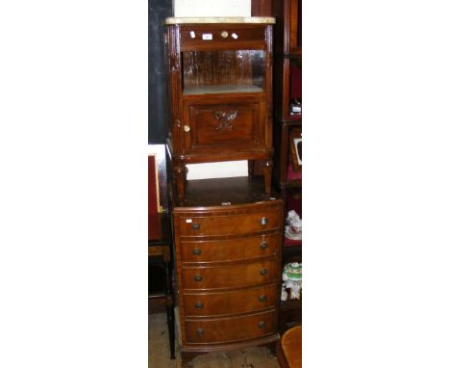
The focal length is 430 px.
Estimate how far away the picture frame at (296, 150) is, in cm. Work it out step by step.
Edges: (295, 127), (295, 169)
True span: about 24.3 cm
Apparent span = 169 - 127 = 42 px
Distance from the camera = focal length * true span / apparent span = 430 * 24.3 / 42 = 248.8 cm
